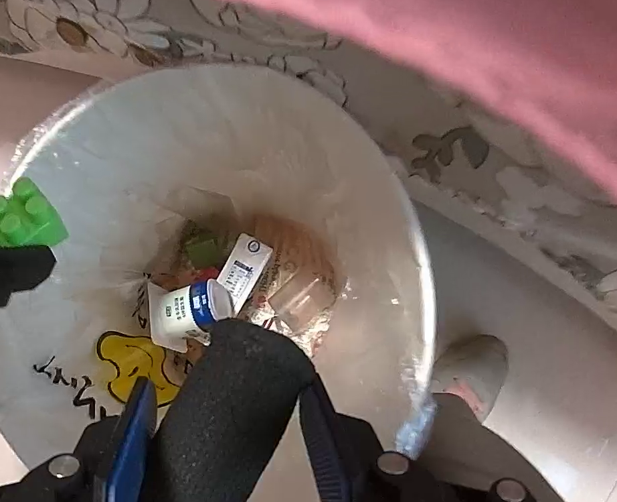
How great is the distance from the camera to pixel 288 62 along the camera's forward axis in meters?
0.18

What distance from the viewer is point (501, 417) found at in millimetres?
443

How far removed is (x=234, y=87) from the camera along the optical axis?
0.655 feet

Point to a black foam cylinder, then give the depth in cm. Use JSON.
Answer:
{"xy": [225, 453], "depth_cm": 9.4}

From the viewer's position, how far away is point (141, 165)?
255mm

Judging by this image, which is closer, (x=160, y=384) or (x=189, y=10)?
(x=189, y=10)

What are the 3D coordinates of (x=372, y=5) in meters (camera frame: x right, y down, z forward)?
(0.016, -0.053, 0.077)

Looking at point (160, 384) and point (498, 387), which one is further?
point (498, 387)

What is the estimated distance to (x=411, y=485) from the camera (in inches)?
2.75

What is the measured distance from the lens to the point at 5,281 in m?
0.10

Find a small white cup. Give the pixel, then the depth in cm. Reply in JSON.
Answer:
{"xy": [188, 312], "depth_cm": 35.9}

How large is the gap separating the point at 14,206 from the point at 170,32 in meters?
0.11

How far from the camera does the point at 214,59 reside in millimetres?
190

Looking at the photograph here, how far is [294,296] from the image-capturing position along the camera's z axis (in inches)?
16.83

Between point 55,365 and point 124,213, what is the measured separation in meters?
0.12

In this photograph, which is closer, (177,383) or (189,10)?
(189,10)

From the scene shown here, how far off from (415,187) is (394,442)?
0.12m

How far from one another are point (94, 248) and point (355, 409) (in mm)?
213

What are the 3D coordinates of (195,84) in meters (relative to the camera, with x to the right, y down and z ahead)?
(-0.055, -0.088, 0.196)
